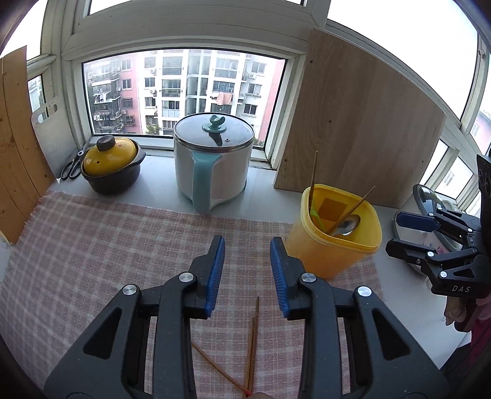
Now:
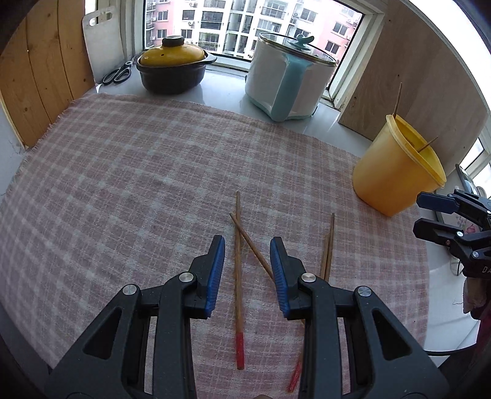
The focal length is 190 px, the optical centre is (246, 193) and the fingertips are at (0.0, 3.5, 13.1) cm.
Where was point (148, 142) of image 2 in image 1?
[101, 251]
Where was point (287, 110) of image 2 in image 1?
[207, 203]
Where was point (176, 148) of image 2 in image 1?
[122, 256]
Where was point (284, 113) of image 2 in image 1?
[205, 207]
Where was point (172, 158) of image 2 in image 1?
[121, 266]
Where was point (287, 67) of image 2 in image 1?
[194, 168]
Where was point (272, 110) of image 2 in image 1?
[194, 205]
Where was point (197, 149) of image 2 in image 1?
[138, 256]
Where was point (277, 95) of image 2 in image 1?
[193, 193]
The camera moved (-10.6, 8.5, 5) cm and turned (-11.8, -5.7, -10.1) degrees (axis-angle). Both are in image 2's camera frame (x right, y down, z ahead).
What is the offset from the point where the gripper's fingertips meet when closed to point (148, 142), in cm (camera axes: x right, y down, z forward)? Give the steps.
Same point in image 1: (101, 251)
Lens distortion: too large to triangulate
Depth ≈ 26.6 cm
Right of the camera ≈ -15.8 cm
Down from the camera ≈ -8.3 cm
From the fingertips = (right, down, depth) − fingertips = (-15.8, -8.3, 26.6) − (0.0, 3.5, 13.1) = (-15.8, -11.8, 13.5) cm
If I closed now, would that point be between the fingertips? no
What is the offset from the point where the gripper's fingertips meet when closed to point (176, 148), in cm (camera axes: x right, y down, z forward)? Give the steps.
Same point in image 1: (122, 256)
Lens distortion: too large to triangulate
Depth ≈ 27.0 cm
Right of the camera ≈ -10.7 cm
Down from the camera ≈ -7.0 cm
From the fingertips = (right, down, depth) − fingertips = (-10.7, -7.0, 27.0) − (0.0, 3.5, 13.1) = (-10.7, -10.5, 13.9) cm
If I closed now, would that point be between the fingertips? no
